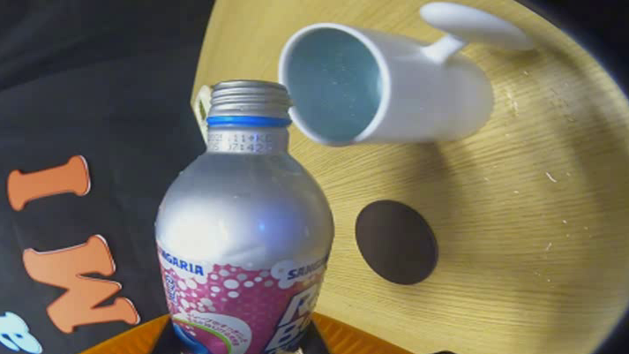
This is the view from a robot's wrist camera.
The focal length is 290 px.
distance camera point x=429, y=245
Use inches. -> 7.0 in
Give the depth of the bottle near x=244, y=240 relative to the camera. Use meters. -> 0.078 m
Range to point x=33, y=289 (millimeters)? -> 378 mm
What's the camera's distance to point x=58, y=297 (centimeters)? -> 41.5 cm
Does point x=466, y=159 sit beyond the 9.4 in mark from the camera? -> no
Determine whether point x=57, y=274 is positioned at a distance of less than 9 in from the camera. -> no
